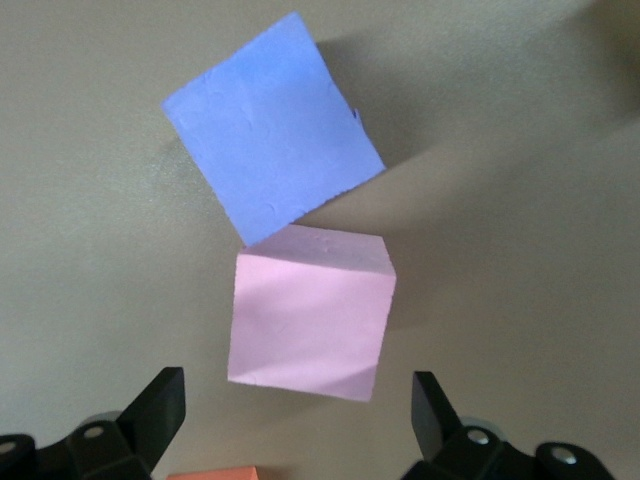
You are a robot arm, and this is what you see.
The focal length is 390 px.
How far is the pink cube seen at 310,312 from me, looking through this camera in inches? 6.2 inches.
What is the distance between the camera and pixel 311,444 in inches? 9.8 inches.
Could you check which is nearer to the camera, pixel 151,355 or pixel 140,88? Pixel 140,88.
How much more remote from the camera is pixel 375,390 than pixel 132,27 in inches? 2.0 inches.
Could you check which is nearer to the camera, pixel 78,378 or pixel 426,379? Pixel 426,379.
